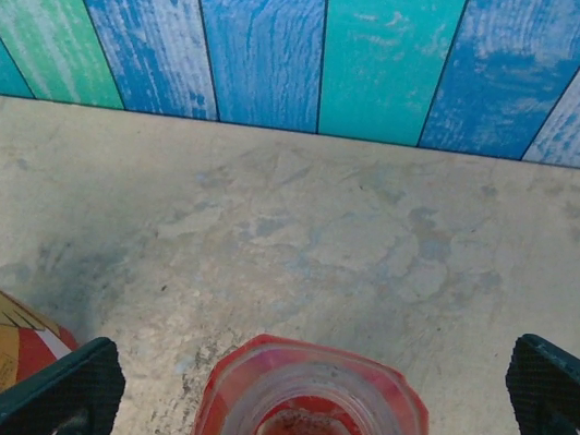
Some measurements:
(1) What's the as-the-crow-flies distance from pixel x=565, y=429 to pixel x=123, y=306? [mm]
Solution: 278 millimeters
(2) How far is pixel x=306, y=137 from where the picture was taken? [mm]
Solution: 380 millimeters
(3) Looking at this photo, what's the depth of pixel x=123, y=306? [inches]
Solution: 11.8 inches
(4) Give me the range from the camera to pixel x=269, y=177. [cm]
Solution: 35.7 centimeters
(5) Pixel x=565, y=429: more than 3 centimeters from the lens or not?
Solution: yes
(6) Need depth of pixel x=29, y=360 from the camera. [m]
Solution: 0.225 meters
